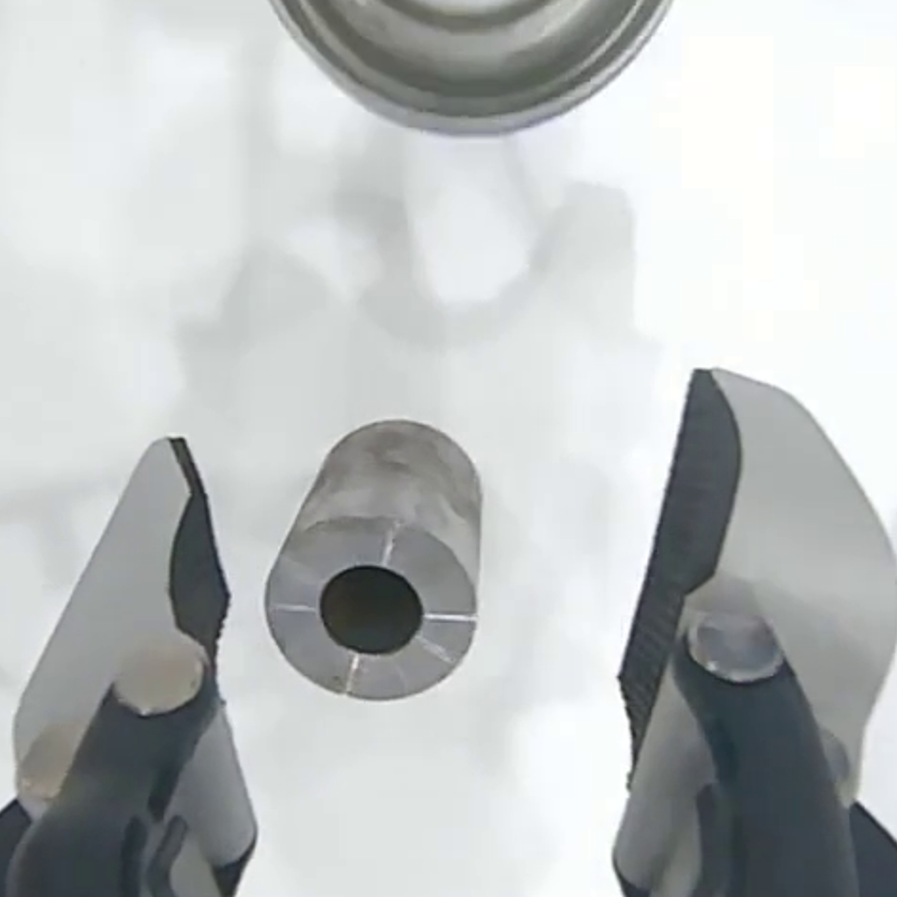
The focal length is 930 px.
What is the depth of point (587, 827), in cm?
24.0
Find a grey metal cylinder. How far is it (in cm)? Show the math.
Position in the image: (376, 579)
Edge pixels: (278, 556), (478, 564)
Apparent size = sqrt((478 - 278)^2 + (564 - 556)^2) = 200 px
Physical size: about 3.4 cm
Depth = focal length * physical size / apparent size = 930 * 3.4 / 200 = 15.8 cm
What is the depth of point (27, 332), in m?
0.202
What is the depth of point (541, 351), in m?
0.197
